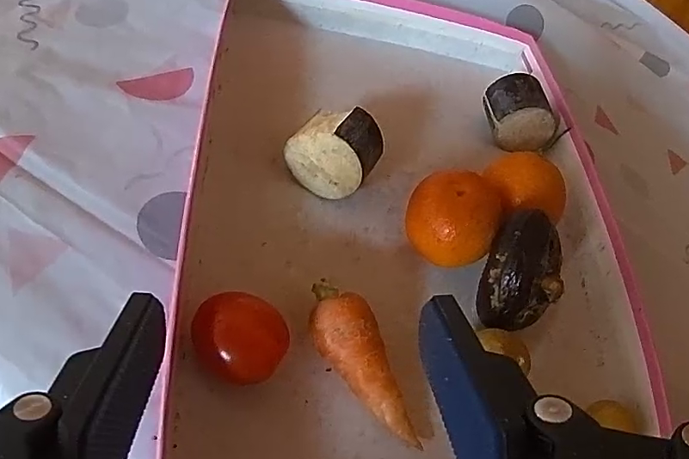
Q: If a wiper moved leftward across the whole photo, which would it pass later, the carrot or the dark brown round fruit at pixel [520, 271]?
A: the carrot
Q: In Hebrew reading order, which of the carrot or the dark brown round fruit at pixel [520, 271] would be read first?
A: the dark brown round fruit
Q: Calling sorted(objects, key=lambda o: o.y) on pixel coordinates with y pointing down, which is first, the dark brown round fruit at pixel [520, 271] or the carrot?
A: the dark brown round fruit
